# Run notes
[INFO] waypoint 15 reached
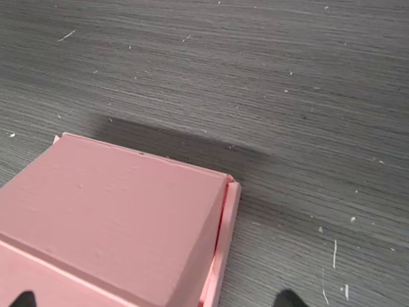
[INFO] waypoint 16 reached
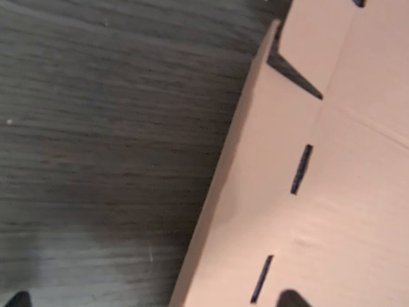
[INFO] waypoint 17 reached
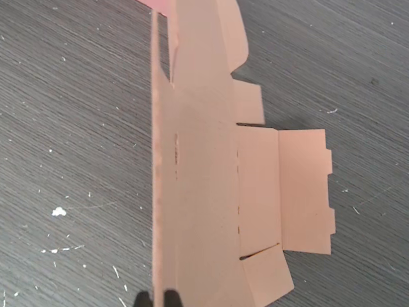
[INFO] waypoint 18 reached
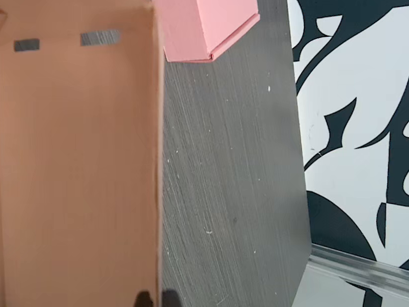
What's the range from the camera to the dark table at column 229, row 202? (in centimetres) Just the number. 40.3
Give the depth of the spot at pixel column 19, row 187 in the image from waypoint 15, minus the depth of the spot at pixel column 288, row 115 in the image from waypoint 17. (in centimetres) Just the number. -12.1
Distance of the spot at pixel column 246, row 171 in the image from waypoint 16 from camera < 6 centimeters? Nope
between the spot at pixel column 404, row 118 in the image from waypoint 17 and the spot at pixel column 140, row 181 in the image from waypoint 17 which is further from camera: spot at pixel column 404, row 118 in the image from waypoint 17
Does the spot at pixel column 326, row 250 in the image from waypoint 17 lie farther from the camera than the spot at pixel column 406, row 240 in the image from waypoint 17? Nope
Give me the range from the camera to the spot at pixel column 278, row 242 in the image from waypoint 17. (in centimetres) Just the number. 28.5
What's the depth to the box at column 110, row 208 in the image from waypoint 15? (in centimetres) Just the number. 20.4
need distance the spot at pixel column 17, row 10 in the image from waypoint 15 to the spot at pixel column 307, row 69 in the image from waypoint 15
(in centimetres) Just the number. 33.6
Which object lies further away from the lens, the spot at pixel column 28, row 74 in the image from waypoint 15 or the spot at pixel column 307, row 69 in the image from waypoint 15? spot at pixel column 28, row 74 in the image from waypoint 15
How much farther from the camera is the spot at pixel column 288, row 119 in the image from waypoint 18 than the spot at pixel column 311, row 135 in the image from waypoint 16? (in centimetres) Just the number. 41.7
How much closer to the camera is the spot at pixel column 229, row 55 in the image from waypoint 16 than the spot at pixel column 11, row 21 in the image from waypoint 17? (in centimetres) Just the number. 17.0
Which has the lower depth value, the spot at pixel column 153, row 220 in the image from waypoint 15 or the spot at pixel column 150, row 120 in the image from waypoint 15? spot at pixel column 153, row 220 in the image from waypoint 15
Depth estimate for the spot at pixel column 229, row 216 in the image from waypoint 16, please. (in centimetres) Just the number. 12.4
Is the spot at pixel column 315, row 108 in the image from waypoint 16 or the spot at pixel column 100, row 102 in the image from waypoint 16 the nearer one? spot at pixel column 100, row 102 in the image from waypoint 16
